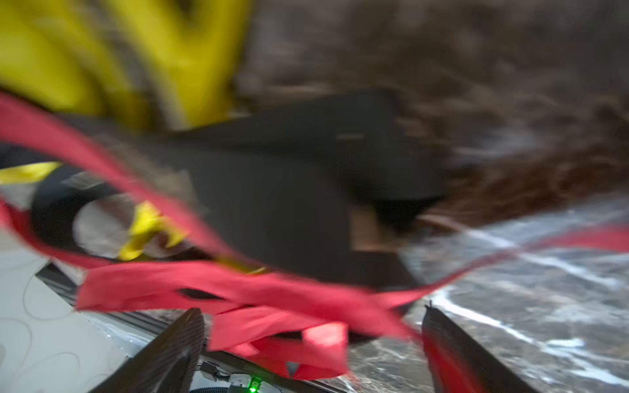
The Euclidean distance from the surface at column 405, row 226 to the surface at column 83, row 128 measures 12.8 cm.
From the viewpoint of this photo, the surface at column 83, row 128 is 8.3 cm away.
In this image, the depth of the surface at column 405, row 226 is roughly 8.6 cm.
